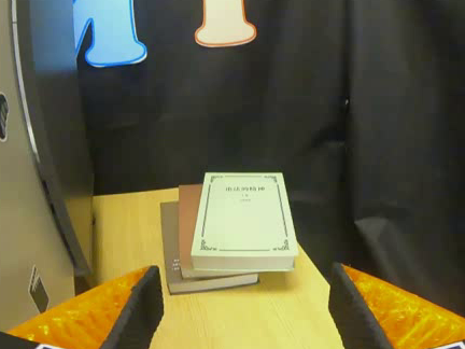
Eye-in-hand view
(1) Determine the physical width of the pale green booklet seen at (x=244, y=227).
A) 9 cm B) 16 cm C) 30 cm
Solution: B
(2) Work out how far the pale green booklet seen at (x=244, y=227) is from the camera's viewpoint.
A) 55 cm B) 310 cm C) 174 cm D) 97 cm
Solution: A
